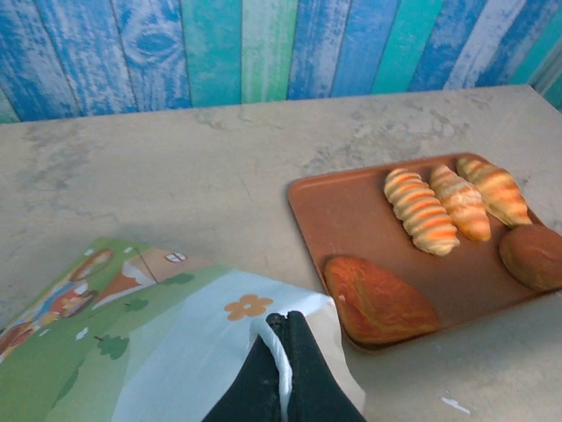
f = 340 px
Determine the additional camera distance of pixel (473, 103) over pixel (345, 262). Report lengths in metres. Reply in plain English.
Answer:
Subtracting the depth of pixel (345, 262) from that of pixel (473, 103) gives 0.305 meters.
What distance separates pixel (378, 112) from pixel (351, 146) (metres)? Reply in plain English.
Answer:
The distance separating pixel (378, 112) and pixel (351, 146) is roughly 0.126 meters.
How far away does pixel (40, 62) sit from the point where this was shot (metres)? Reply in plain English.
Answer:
The z-distance from the camera to pixel (40, 62) is 0.518 meters.
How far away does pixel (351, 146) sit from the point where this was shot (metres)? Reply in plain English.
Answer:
From the lens, pixel (351, 146) is about 0.612 meters away.
